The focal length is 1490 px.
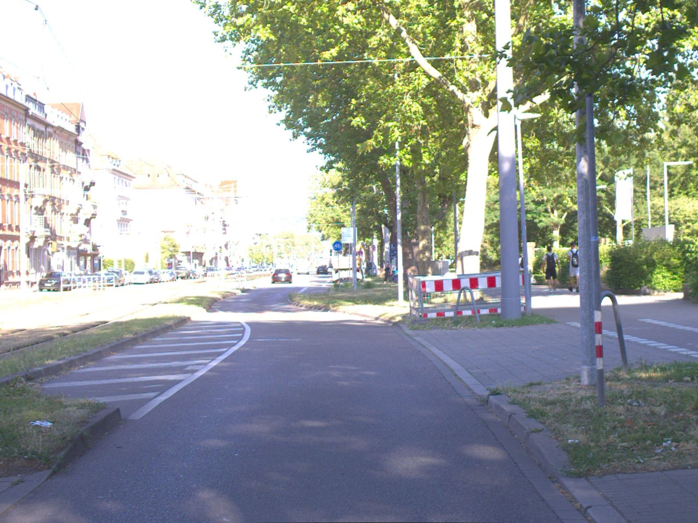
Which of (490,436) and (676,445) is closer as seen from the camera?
(676,445)

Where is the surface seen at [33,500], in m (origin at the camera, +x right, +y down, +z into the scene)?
(-1.86, 1.40, 8.84)

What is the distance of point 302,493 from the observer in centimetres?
908

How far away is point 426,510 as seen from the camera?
8562 mm

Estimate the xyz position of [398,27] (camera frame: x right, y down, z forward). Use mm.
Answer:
(1397, -6658, 42700)

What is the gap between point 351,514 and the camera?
8.48m

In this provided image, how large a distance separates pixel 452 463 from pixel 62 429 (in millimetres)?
2897

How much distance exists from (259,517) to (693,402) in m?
5.83

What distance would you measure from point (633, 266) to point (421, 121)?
10304 mm

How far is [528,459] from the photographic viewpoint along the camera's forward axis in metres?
10.7

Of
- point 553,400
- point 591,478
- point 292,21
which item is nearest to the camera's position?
point 591,478

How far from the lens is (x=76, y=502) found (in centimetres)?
879

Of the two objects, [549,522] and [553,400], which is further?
[553,400]

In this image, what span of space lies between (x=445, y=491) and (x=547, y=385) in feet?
22.5

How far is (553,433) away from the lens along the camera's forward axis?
1102 cm

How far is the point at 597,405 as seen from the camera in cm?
1300

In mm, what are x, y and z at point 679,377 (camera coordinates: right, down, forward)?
(3511, 1226, 15836)

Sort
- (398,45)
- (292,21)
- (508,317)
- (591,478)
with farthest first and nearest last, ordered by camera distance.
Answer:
(398,45)
(292,21)
(508,317)
(591,478)

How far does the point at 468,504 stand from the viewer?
28.4 feet

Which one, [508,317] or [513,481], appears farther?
[508,317]

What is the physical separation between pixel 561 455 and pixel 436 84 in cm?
3240

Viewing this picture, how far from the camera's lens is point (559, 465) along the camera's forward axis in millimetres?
10008

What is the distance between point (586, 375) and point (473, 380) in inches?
54.5
